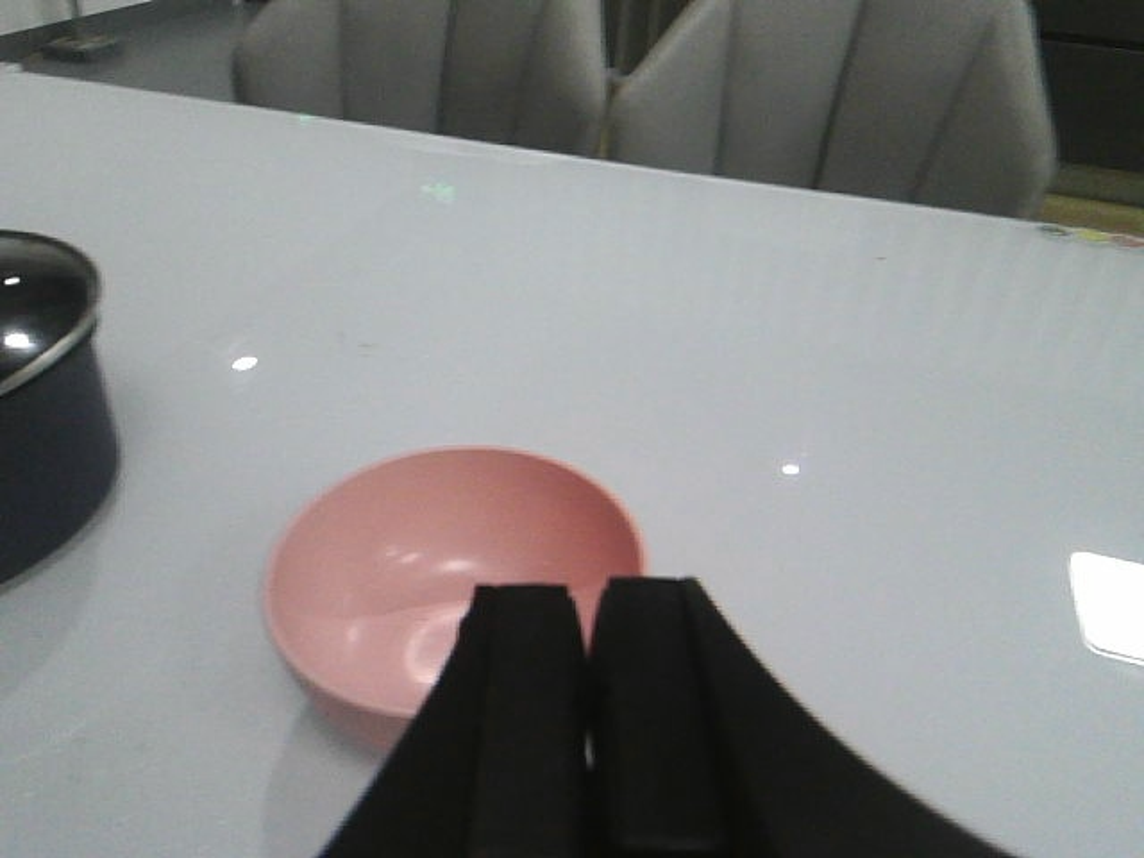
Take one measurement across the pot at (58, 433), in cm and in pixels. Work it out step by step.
Physical size ≈ 14.1 cm
Opposite edges: (58, 242), (58, 546)
Size in pixels = 546 - 242 = 304 px
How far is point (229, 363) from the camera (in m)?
0.520
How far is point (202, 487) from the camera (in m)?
0.427
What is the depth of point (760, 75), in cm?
104.2
